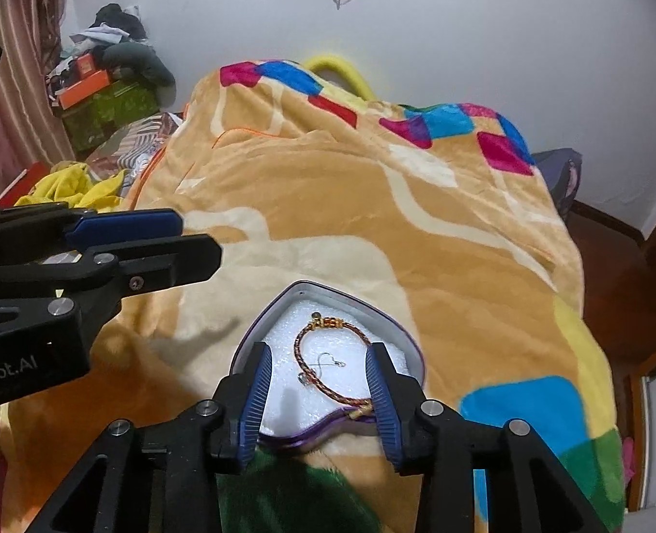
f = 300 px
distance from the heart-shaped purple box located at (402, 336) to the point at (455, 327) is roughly 5.4 cm
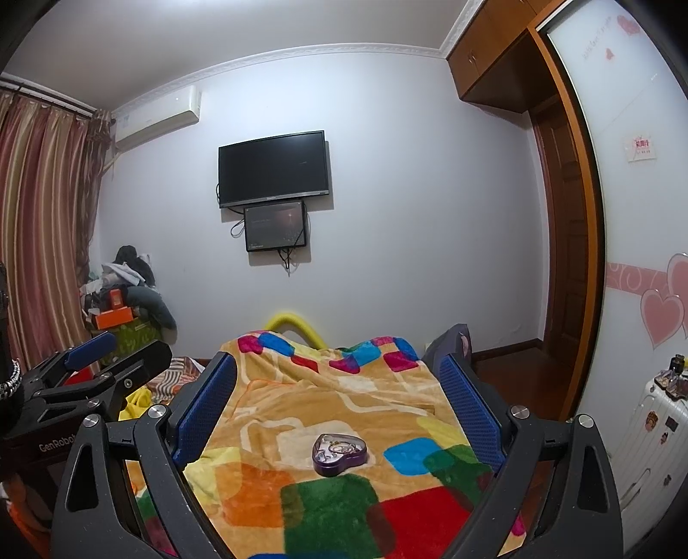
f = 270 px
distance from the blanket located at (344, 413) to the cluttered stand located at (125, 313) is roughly 159.4 cm
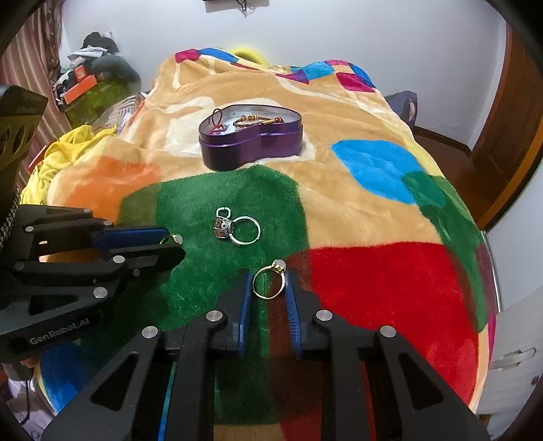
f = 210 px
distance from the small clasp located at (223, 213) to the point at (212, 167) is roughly 5.8 cm
